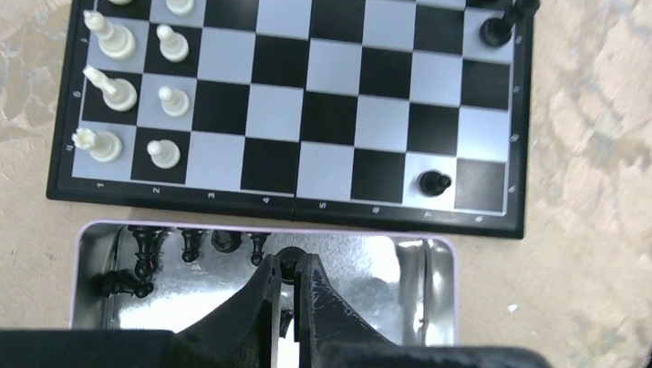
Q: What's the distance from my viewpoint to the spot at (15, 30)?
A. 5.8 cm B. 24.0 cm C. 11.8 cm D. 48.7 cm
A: B
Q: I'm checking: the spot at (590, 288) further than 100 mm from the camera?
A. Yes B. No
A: A
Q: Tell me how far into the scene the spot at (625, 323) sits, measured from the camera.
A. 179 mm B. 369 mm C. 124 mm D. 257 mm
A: D
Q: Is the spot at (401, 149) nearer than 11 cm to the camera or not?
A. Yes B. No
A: B
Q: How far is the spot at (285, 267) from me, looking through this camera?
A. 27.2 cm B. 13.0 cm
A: B
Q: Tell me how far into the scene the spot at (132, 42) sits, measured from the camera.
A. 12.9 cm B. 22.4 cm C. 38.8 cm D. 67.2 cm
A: B
